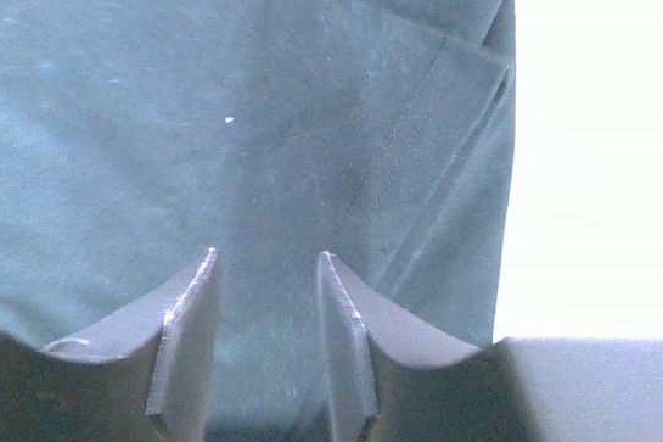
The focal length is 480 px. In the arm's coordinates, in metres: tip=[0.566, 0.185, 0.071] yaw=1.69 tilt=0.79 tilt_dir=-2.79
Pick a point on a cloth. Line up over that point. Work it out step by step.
Cloth: at (125, 93)
Spot straight below the gripper: (290, 241)
Error right in the picture ~ -0.067 m
Error up in the picture ~ 0.056 m
Picture right, in the arm's axes = (cos(yaw), sin(yaw)) = (cos(1.69), sin(1.69)) = (-0.119, 0.993)
Picture up, in the arm's axes = (-sin(yaw), cos(yaw)) = (-0.993, -0.119)
Move = error right * picture right + error up * picture up = -0.067 * (-0.119, 0.993) + 0.056 * (-0.993, -0.119) = (-0.048, -0.073) m
New position = tip + move = (0.566, 0.185) + (-0.048, -0.073) = (0.518, 0.112) m
Length of the move = sqrt((-0.048)**2 + (-0.073)**2) = 0.087 m
Lined up already (within 0.02 m)? 0.087 >= 0.02, so no
